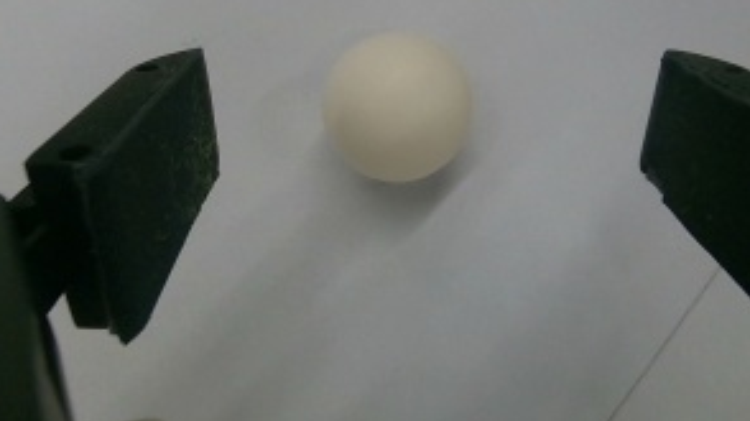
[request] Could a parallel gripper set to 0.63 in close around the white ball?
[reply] no
